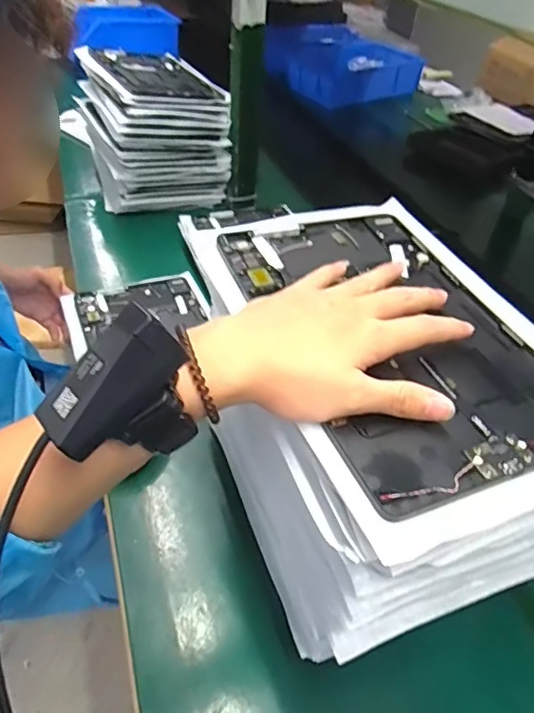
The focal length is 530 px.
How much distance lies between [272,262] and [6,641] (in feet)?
3.61

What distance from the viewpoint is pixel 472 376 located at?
0.34 meters

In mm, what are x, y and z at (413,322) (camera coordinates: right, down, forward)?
(90, -21, 324)

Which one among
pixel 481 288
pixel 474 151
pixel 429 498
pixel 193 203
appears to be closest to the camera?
pixel 429 498

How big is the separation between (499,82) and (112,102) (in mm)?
1790

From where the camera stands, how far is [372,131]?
1636 mm

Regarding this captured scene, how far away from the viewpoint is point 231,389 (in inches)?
10.77

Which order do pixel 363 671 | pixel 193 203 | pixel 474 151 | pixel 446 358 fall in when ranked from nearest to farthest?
pixel 446 358
pixel 363 671
pixel 193 203
pixel 474 151

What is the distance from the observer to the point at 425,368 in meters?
0.34

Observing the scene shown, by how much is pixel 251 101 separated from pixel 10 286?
0.50 meters

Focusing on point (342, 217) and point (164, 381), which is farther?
point (342, 217)

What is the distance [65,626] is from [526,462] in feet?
3.66

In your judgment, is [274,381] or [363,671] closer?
[274,381]

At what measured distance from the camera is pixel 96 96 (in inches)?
38.72

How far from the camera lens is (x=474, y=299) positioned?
15.76 inches

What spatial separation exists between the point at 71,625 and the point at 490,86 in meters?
2.35

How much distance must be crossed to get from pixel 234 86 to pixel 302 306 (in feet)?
2.29

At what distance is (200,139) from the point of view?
92.9 centimetres

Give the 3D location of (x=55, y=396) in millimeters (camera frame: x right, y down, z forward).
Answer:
(-95, 18, 235)

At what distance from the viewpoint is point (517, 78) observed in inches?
79.07

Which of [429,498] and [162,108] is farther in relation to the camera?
[162,108]

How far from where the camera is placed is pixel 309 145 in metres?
1.57

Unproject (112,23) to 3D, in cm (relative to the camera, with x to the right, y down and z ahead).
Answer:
(-45.6, -98.3, 155.5)
